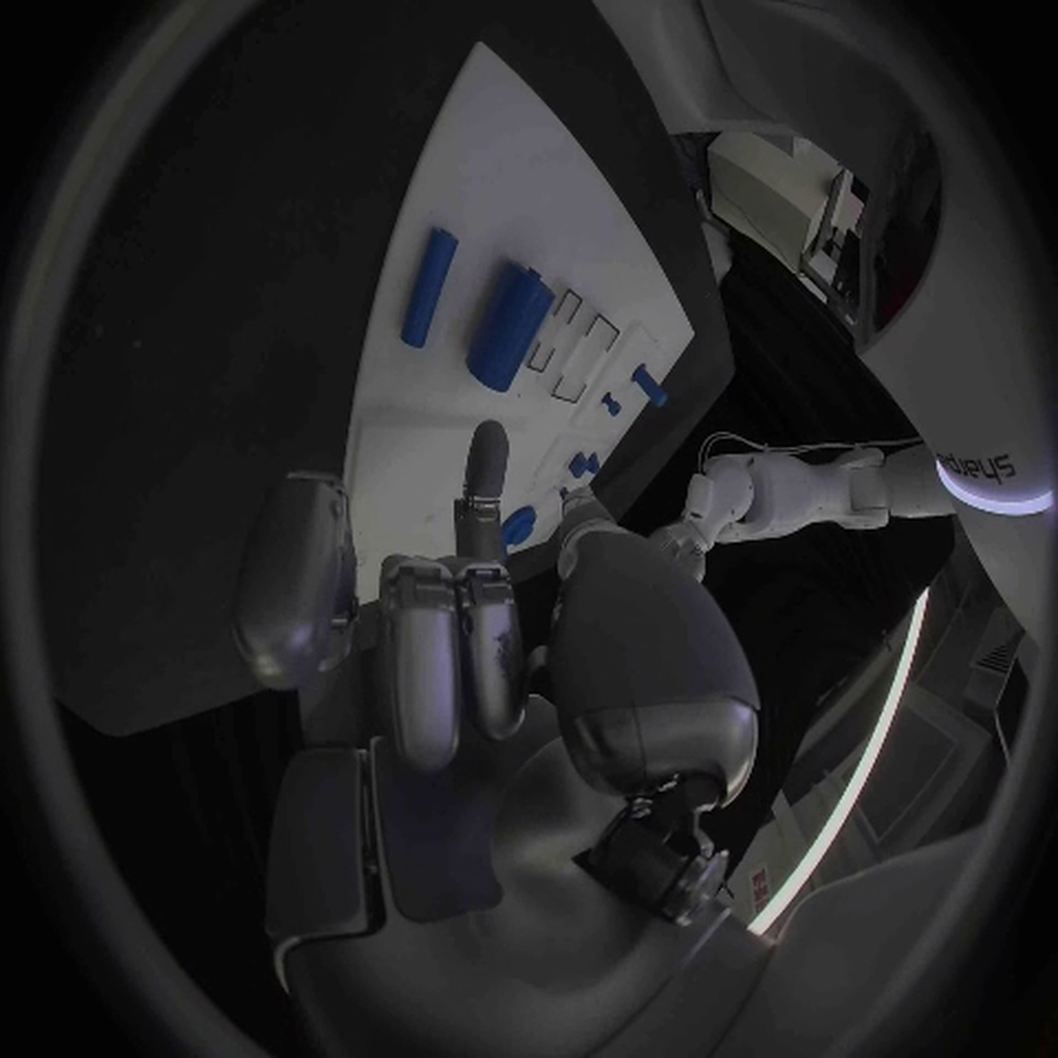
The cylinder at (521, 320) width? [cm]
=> Something like 3.1cm.
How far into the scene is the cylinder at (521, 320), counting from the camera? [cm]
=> That's 15.3cm.
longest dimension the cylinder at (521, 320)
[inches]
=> I'd guess 2.4in.
